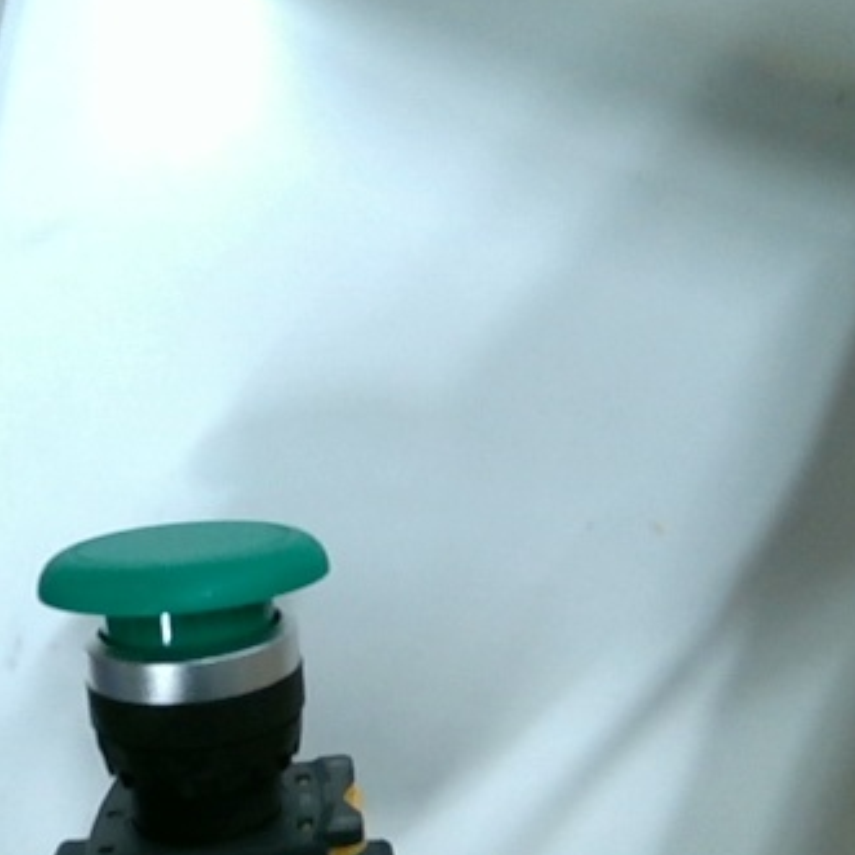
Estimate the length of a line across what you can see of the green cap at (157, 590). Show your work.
Actual size ≈ 3.4 cm
Opposite edges: (40, 590), (295, 590)
Size in pixels = 295 − 40 = 255 px
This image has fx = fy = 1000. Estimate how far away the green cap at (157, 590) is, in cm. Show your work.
Depth = focal length × actual size / size in pixels = 1000 × 3.4 / 255 = 13.3 cm
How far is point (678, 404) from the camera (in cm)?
24.0
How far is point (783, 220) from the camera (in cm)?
23.3
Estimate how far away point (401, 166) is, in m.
0.230
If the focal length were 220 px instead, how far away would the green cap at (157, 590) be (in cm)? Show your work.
Depth = focal length × actual size / size in pixels = 220 × 3.4 / 255 = 2.9 cm
